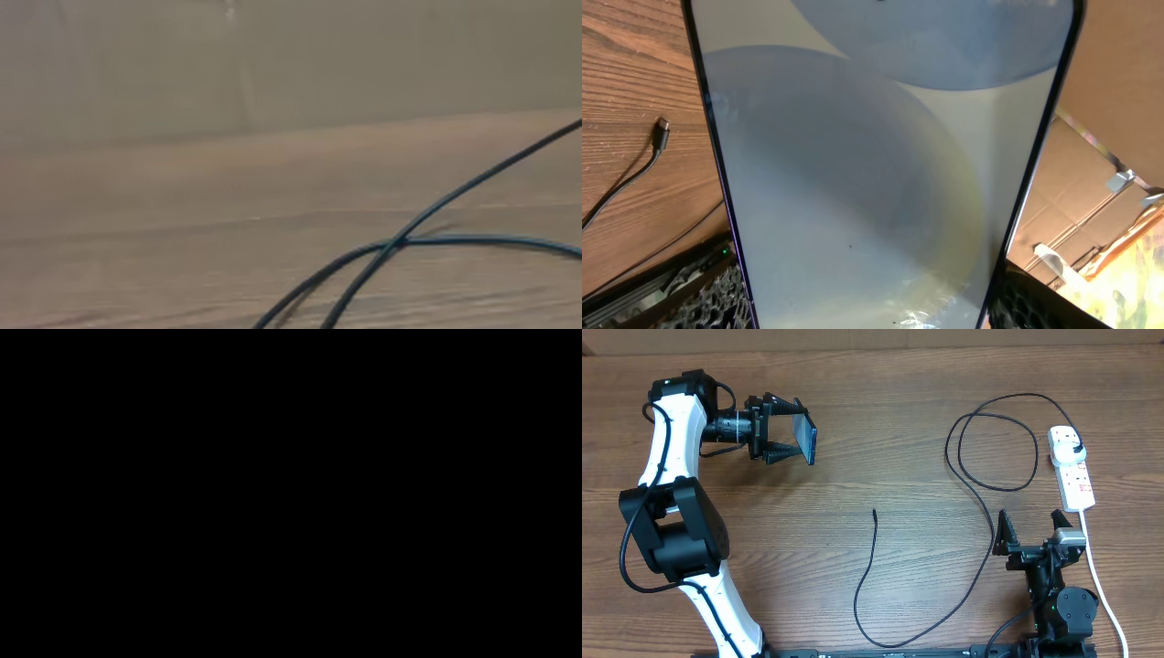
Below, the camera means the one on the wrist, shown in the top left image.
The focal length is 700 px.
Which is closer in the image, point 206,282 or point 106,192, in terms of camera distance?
point 206,282

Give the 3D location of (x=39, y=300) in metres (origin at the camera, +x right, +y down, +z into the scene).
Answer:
(-0.157, 0.086, 0.478)

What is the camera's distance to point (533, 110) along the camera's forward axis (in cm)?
60.2

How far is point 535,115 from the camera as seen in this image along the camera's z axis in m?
0.596

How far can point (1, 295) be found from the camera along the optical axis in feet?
1.616

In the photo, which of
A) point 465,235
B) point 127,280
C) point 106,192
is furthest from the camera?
point 106,192

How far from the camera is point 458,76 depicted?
2.003ft

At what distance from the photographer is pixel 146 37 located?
64.8cm

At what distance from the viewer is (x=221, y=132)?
2.221ft

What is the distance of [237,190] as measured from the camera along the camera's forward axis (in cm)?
56.5

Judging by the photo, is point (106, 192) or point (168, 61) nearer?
point (106, 192)

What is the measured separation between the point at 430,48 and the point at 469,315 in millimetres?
293

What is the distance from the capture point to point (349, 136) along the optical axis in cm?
62.2

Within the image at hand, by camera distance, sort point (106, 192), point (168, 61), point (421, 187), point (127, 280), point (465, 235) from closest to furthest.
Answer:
point (465, 235), point (127, 280), point (421, 187), point (106, 192), point (168, 61)

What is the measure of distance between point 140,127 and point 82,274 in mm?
221

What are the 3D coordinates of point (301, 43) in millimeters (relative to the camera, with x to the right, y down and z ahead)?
(12, -107, 625)

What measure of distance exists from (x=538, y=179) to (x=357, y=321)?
0.630 ft

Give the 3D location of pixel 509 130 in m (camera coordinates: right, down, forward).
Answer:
(0.187, -0.029, 0.574)

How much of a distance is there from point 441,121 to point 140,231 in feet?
0.886

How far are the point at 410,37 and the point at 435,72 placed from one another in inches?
1.49

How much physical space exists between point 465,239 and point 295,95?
0.256m

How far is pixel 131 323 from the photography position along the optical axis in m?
0.437

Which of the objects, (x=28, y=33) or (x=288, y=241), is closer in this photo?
(x=288, y=241)
